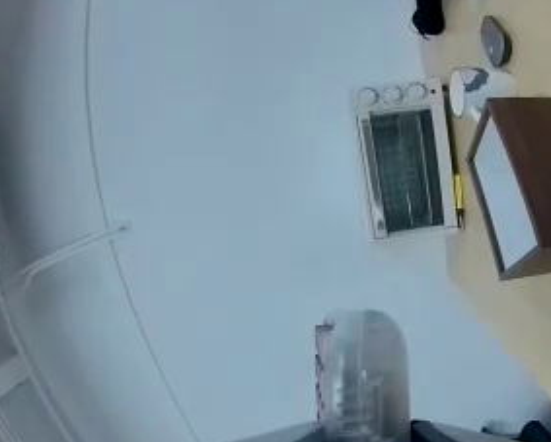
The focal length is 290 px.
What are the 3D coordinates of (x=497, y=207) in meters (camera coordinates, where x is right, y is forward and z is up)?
(0.275, 0.306, 0.029)

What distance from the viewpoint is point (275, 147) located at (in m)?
1.089

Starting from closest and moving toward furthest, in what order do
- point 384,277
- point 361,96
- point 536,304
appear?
point 536,304 < point 361,96 < point 384,277

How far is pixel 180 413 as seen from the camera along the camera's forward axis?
1.379 m

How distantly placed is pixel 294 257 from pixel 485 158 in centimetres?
83.7

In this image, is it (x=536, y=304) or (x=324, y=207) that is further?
(x=324, y=207)

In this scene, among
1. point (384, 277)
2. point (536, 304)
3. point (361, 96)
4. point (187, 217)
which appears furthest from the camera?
point (187, 217)

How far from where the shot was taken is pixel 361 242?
102.7 cm

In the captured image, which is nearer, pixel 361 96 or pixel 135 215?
pixel 361 96

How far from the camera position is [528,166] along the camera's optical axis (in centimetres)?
24.3

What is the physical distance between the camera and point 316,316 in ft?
3.624

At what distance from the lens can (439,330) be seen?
3.161ft

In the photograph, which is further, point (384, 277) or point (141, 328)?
point (141, 328)

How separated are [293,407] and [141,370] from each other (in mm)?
792

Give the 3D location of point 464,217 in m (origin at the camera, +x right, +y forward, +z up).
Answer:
(0.503, 0.693, 0.029)

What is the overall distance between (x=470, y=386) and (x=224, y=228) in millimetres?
1231

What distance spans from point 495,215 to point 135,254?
4.420ft

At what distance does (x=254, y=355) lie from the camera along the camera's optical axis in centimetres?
120.4

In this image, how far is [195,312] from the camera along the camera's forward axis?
1.258 m

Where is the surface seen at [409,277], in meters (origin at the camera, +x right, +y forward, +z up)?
(0.483, 0.984, -0.199)

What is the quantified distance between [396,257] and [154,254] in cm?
98.1

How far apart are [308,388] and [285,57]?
4.299 ft

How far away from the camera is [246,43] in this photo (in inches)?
42.92
